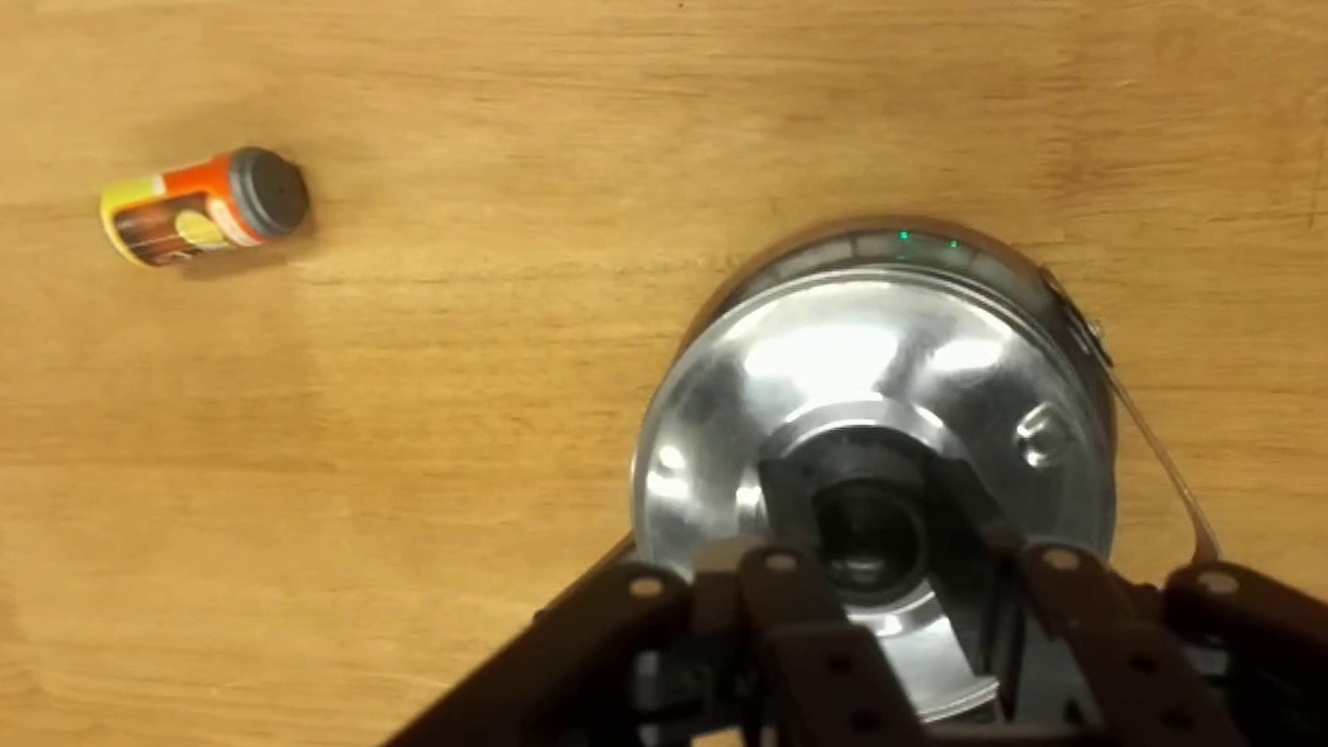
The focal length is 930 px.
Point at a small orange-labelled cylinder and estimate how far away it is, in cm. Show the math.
Location: (206, 210)
Endpoints: (194, 164), (215, 251)
Size in the image = sqrt((215 - 194)^2 + (251 - 164)^2) = 89 px
Actual size ≈ 2.6 cm
Distance = focal length * actual size / size in the image = 930 * 2.6 / 89 = 27.2 cm
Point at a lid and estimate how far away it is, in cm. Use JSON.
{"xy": [841, 347], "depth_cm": 18.0}
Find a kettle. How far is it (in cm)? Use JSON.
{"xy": [911, 250], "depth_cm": 18.4}
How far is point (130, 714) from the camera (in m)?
0.381
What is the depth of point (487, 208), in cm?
29.4
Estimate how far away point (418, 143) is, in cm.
29.1
